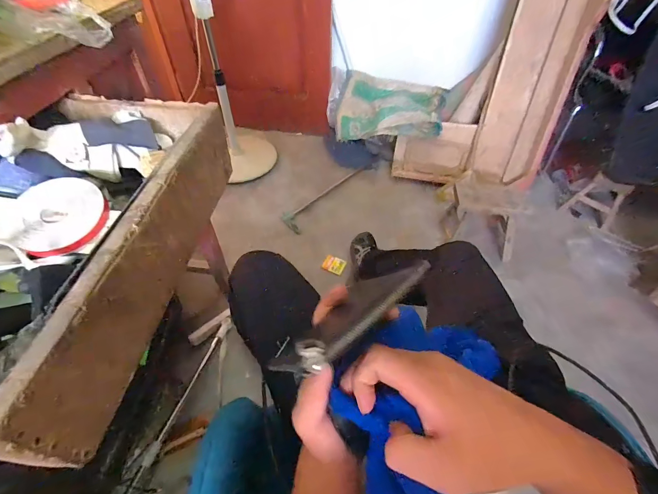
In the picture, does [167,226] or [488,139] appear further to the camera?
[488,139]

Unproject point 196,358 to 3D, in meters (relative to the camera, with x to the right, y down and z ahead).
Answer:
(-0.409, 0.342, 1.002)

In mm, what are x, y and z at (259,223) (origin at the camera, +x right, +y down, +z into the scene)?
(-292, -97, 1364)

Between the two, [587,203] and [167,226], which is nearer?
[167,226]

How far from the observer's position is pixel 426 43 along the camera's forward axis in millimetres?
1830

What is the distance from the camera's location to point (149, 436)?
2.789 ft

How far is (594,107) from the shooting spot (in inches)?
50.65

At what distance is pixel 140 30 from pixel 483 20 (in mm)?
1571

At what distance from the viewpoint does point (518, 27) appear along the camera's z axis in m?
1.246

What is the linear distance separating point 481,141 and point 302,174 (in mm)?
827

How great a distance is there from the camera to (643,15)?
109.2cm

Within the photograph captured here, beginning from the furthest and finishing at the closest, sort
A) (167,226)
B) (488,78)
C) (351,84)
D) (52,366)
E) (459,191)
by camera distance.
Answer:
(351,84)
(488,78)
(459,191)
(167,226)
(52,366)

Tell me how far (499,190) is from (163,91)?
1.682 metres

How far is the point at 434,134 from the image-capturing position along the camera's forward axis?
1.406 metres

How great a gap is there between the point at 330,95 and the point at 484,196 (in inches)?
34.26

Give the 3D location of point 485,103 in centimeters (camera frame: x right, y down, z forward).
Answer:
(66.0, -60.2, 137.0)

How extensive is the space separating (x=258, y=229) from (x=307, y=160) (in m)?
0.534

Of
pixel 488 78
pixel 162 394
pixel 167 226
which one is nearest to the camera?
pixel 167 226

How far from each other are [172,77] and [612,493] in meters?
2.037

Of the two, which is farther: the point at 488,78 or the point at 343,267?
the point at 488,78

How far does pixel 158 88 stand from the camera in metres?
1.687

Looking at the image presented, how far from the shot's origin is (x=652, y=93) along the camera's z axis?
1057 millimetres

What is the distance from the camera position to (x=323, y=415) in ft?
0.819
